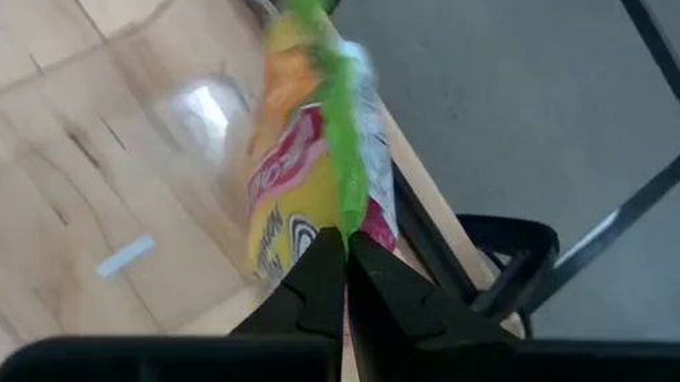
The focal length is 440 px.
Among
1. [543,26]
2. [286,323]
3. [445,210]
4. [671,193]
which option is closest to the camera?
[286,323]

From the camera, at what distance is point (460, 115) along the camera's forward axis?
4.578ft

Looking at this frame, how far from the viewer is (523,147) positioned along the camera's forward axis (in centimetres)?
146.2

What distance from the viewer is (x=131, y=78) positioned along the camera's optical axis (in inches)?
10.99

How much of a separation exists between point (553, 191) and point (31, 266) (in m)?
1.521

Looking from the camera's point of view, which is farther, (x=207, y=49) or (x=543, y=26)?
(x=543, y=26)

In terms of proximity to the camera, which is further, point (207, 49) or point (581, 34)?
point (581, 34)

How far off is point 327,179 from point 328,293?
1.89 inches

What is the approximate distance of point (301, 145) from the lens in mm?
126

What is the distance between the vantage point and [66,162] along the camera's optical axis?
267 millimetres

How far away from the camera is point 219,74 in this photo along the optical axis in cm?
29.7

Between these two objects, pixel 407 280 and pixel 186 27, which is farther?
pixel 186 27

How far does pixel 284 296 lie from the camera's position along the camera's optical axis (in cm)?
7.0

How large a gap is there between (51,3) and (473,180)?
1297 millimetres

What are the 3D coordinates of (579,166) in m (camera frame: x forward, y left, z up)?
(1.526, -0.801, 0.085)

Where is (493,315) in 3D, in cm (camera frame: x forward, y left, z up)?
(31.9, -10.7, -8.7)

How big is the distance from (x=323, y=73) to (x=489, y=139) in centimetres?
138.7

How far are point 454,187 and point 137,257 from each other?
1.212 meters

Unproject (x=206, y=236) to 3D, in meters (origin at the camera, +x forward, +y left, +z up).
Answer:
(0.295, 0.092, -0.031)

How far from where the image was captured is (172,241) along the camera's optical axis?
11.33 inches

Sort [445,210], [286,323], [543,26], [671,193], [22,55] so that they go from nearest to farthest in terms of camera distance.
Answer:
1. [286,323]
2. [22,55]
3. [445,210]
4. [543,26]
5. [671,193]

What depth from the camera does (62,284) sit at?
10.51 inches

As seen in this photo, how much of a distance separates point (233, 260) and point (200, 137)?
0.087 metres
